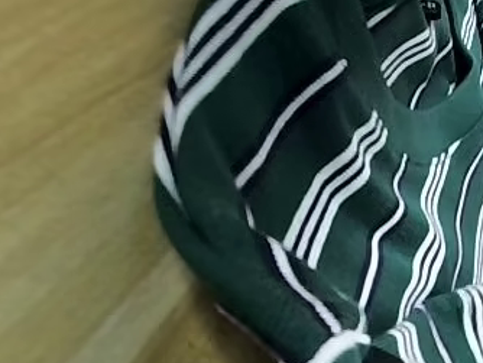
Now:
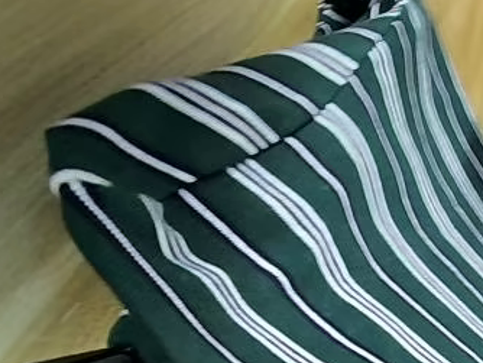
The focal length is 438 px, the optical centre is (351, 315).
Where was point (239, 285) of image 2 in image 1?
moved
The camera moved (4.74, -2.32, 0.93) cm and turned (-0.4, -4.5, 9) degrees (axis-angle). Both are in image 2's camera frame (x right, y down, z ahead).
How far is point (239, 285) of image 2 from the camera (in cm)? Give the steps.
Match in image 1: it moved, so can't triangulate
Estimated depth ≈ 12.6 cm
